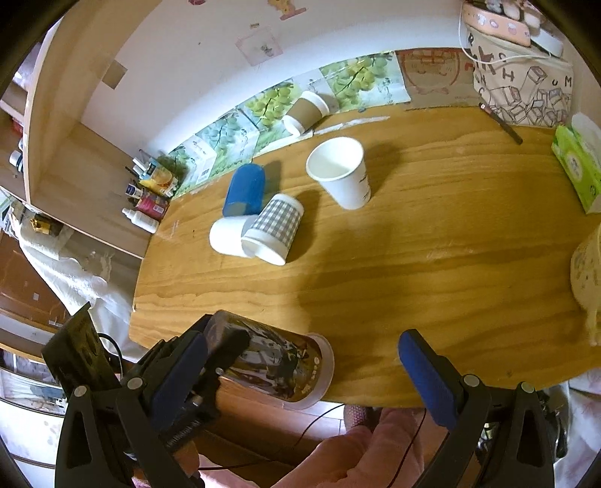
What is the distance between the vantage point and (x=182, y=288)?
1.451 ft

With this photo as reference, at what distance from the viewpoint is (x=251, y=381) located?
0.170 meters

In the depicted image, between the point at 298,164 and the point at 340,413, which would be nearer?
the point at 298,164

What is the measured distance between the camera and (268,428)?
0.985 meters

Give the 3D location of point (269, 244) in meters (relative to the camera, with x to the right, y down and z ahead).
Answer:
(-0.044, -0.026, 0.288)

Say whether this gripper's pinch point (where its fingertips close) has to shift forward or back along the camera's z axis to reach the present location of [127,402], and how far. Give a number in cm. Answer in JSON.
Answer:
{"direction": "back", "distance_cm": 8.0}

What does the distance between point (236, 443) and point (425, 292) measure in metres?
1.351

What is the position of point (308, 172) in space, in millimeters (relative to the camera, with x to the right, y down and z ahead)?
(4, -110, 261)

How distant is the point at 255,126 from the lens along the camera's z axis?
48.5cm

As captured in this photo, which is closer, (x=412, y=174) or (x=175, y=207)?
(x=412, y=174)

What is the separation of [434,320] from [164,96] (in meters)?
0.677

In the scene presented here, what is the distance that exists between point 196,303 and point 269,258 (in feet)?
0.619

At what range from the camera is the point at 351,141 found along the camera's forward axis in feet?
0.820

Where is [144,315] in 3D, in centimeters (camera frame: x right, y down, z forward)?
(-42.9, 13.6, 50.2)

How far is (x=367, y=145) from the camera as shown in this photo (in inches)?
13.50

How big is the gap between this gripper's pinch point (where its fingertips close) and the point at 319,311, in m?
0.164

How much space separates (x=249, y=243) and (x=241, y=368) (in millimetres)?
197

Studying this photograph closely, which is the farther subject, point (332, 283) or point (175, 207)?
point (175, 207)

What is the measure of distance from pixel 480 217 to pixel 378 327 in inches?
7.54

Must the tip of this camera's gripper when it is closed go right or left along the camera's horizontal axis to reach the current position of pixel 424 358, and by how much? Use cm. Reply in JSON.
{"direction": "right", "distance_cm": 4.9}

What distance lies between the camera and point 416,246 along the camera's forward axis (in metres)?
0.258

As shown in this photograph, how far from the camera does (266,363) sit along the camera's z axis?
0.567ft

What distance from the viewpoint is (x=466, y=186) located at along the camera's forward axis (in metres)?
0.245

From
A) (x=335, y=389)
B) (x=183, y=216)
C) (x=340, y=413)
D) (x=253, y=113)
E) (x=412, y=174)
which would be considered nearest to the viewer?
(x=335, y=389)

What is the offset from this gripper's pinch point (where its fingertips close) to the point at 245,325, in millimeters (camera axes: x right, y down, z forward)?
(-47, 11, 45)

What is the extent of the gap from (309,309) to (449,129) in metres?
0.366

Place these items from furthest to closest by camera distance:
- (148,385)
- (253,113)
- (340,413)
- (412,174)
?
(340,413), (253,113), (412,174), (148,385)
